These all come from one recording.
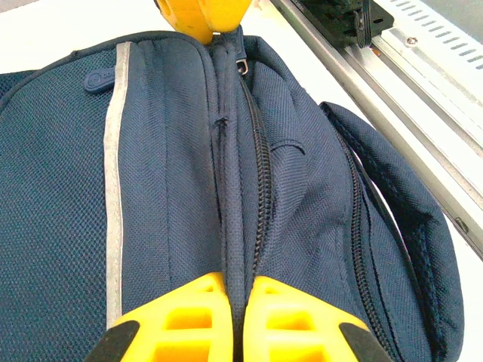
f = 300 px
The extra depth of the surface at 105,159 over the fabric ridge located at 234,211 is 4.1 cm.
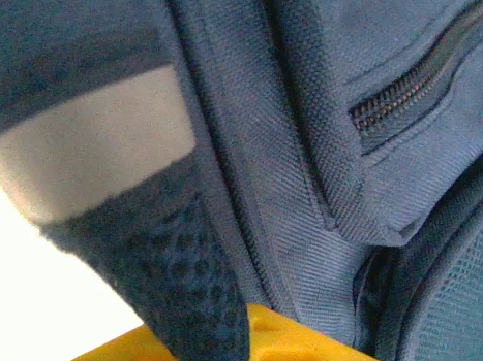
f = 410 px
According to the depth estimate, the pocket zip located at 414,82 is 11.2 cm from the camera.
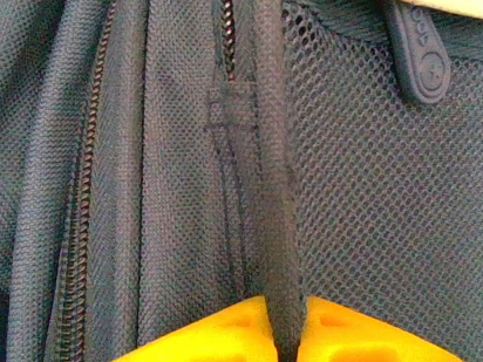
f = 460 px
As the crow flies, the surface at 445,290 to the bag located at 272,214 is 6.0 cm.
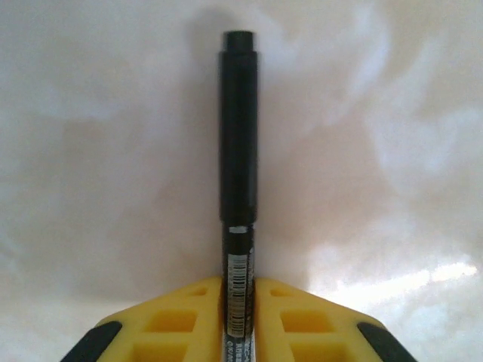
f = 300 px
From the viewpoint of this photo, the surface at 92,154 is 8.0 cm away.
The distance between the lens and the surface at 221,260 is 9.0 cm.
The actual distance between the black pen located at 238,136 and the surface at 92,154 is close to 4.1 cm.
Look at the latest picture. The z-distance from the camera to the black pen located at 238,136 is 7.1 cm.
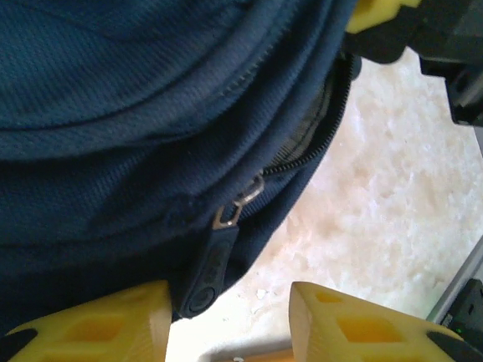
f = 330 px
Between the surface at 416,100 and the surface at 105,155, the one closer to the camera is the surface at 105,155.
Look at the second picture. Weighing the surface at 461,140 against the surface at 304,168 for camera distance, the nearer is the surface at 304,168.
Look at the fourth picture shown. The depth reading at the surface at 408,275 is 9.2 cm.
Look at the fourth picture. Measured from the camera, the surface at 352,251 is 9.0 cm away.
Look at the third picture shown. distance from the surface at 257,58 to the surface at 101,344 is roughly 6.5 cm
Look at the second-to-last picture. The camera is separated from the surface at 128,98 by 7.6 cm.
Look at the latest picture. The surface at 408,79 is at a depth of 38.4 cm.
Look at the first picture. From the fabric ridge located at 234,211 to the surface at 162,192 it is 4.8 cm.
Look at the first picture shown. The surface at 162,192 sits 12.4 cm from the camera.
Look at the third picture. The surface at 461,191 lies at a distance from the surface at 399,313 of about 3.3 cm.
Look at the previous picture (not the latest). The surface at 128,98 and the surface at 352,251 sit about 7.7 cm from each other.
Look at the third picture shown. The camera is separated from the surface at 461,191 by 11.1 cm.
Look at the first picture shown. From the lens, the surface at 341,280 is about 12.1 cm away.
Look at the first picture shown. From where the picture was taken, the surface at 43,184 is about 13.6 cm away.
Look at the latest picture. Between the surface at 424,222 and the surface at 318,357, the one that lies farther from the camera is the surface at 424,222.
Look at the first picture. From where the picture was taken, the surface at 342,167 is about 13.5 cm away.
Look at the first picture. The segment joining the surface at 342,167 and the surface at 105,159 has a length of 10.5 cm.
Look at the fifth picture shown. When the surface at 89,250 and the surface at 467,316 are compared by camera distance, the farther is the surface at 467,316.
